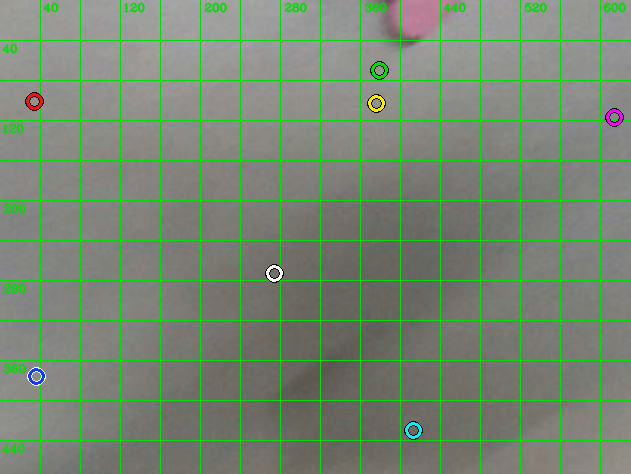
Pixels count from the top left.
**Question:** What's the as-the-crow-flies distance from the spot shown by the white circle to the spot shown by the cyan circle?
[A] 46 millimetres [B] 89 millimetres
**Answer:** A

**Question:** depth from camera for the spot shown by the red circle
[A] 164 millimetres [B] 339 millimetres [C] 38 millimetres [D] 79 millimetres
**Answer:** A

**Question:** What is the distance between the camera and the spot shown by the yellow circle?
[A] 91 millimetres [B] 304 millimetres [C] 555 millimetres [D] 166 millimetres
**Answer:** D

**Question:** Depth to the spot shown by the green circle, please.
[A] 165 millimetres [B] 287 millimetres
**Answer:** A

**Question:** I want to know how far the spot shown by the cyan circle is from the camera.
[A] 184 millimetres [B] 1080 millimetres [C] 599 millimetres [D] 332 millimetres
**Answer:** A

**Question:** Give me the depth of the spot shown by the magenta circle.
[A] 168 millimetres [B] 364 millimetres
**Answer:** A

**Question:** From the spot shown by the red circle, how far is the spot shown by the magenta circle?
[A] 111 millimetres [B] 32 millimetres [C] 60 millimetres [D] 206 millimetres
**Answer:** A

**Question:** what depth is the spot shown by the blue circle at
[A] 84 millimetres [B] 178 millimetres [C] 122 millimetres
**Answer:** B

